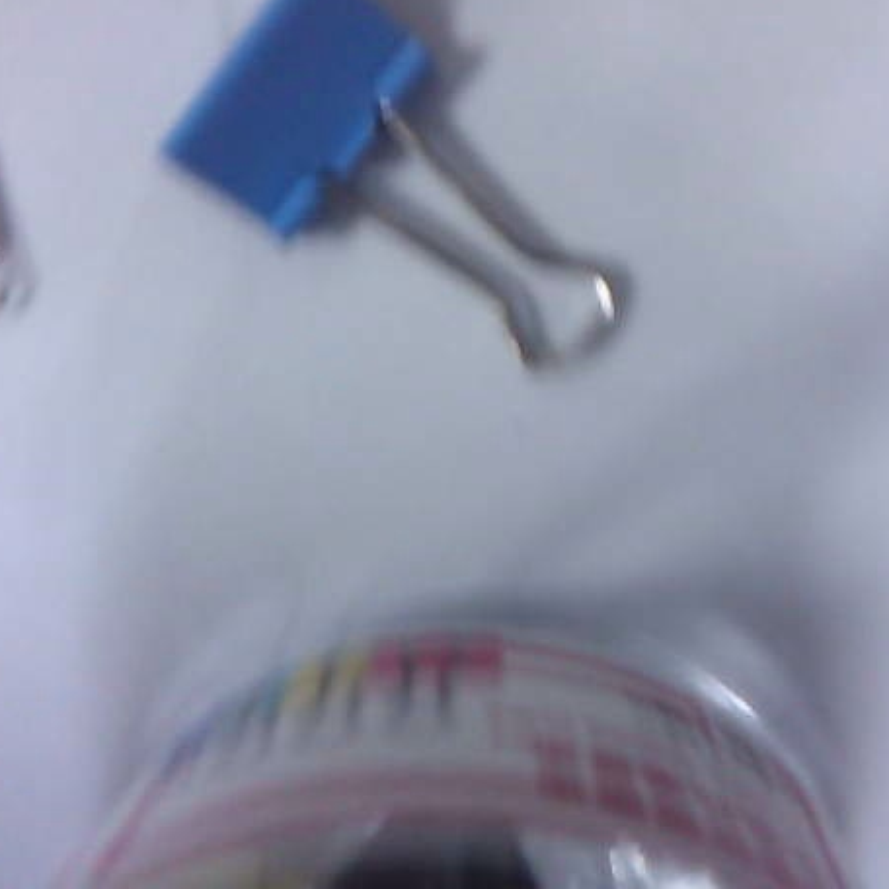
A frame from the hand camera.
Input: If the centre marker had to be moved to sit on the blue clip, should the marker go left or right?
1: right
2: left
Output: 2
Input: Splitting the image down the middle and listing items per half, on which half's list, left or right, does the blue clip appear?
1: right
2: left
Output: 2
